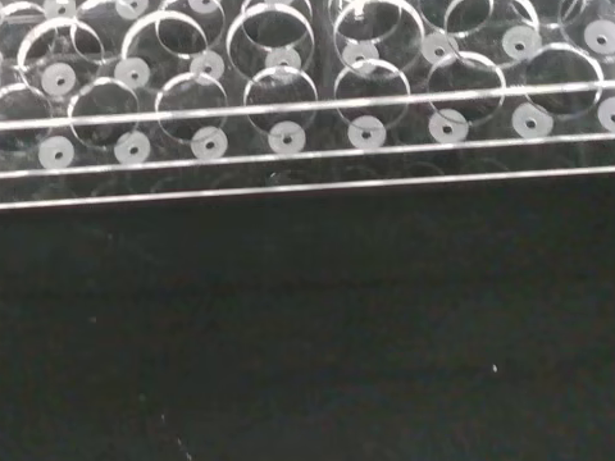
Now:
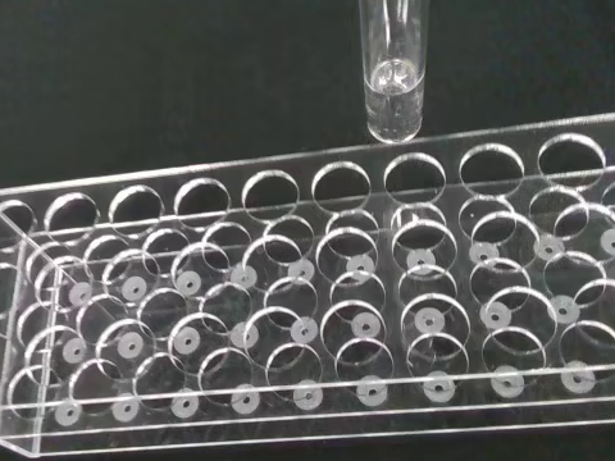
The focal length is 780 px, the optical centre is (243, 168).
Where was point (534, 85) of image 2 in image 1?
out of view
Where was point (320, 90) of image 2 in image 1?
out of view
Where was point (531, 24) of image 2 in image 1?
out of view
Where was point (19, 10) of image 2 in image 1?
out of view
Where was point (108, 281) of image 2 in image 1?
out of view
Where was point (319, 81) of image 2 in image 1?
out of view
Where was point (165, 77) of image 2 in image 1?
out of view
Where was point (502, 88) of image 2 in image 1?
out of view
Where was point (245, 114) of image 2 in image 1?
out of view
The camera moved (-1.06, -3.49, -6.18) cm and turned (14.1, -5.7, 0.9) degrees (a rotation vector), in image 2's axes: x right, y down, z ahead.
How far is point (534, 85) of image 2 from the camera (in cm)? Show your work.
Match in image 1: out of view, so can't triangulate
Depth by eye ≈ 34.1 cm
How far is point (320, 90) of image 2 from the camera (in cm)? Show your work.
Match in image 1: out of view, so can't triangulate
Depth by eye ≈ 36.5 cm
